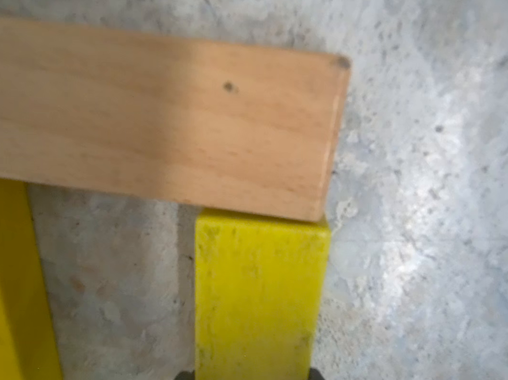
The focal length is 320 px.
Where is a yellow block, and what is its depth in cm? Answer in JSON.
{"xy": [261, 259], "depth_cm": 6.9}
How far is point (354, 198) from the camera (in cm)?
7.7
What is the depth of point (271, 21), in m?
0.065
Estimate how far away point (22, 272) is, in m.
0.084
